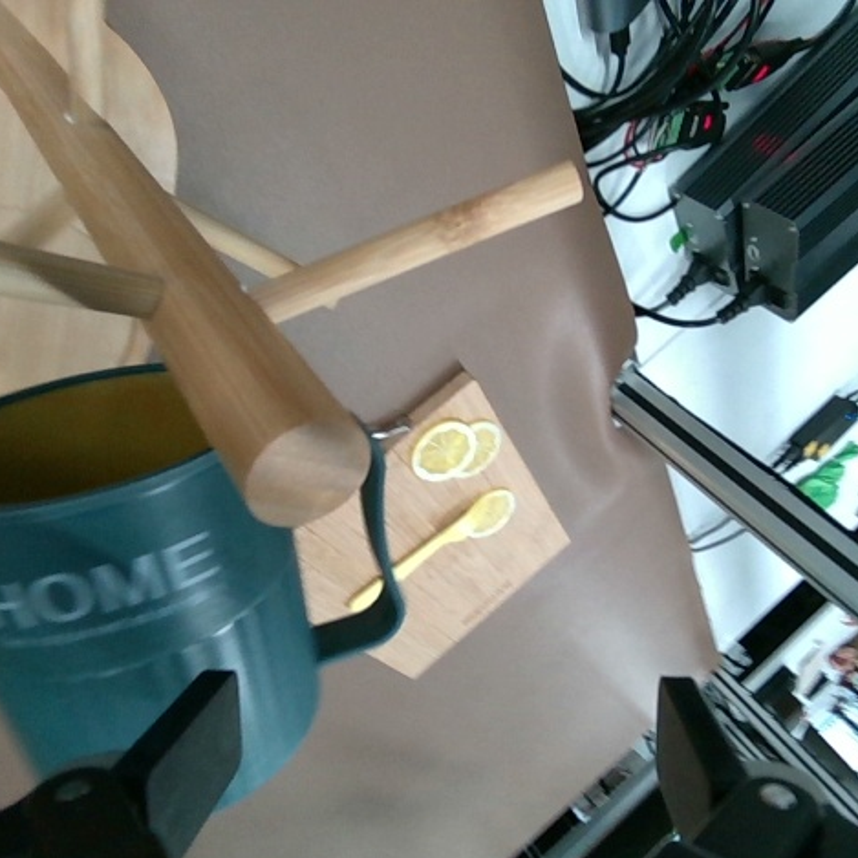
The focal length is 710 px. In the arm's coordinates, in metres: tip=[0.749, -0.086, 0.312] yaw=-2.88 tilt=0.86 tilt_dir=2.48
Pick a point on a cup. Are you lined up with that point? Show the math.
Cup: at (107, 569)
Spot straight below the gripper: (107, 233)
Offset right in the picture ≈ -0.049 m
Offset up in the picture ≈ 0.046 m, after correcting for the viewing angle (in raw pixels, the point is below the landing spot)
Picture right, in the arm's axes = (cos(yaw), sin(yaw)) = (cos(-2.88), sin(-2.88)) = (-0.966, -0.259)
Picture up, in the arm's axes = (-sin(yaw), cos(yaw)) = (0.259, -0.966)
Move = offset right · picture right + offset up · picture up = -0.049 · (-0.966, -0.259) + 0.046 · (0.259, -0.966) = (0.059, -0.032) m
Goal = tip + move = (0.749, -0.086) + (0.059, -0.032) = (0.808, -0.118) m
Length of the move = √(0.059² + (-0.032)²) = 0.067 m
Lined up (within 0.02 m)? 0.067 ≥ 0.02, so no
